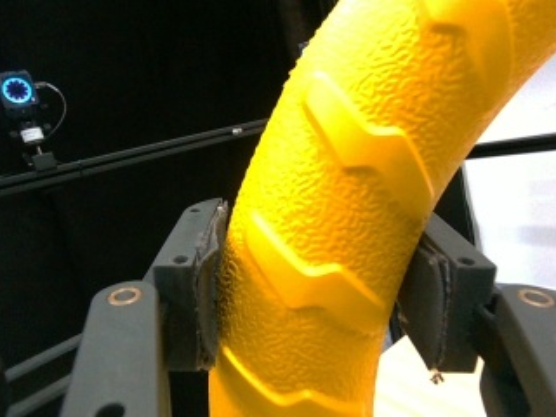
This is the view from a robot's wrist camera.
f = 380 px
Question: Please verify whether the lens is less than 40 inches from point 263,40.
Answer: Nope

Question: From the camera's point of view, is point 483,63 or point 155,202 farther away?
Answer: point 155,202

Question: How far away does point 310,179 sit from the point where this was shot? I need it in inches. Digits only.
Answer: 2.7

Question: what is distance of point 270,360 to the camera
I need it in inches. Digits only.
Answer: 3.0

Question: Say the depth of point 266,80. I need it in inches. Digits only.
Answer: 50.8

